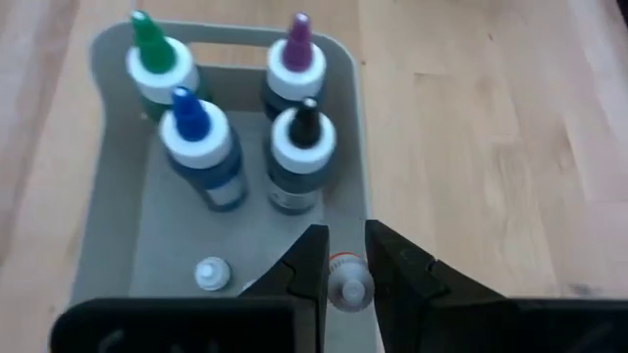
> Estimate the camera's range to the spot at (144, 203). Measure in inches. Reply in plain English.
In this image, the depth of the spot at (144, 203) is roughly 8.3 inches.
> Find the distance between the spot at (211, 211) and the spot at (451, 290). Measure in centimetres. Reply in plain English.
The spot at (211, 211) and the spot at (451, 290) are 18.3 centimetres apart.
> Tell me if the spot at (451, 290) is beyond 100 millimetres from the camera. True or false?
False
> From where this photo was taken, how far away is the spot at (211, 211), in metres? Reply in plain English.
The distance between the lens and the spot at (211, 211) is 0.216 metres.
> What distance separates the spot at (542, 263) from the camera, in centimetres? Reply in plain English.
From the lens, the spot at (542, 263) is about 24.1 centimetres away.
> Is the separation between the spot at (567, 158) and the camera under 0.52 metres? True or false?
True
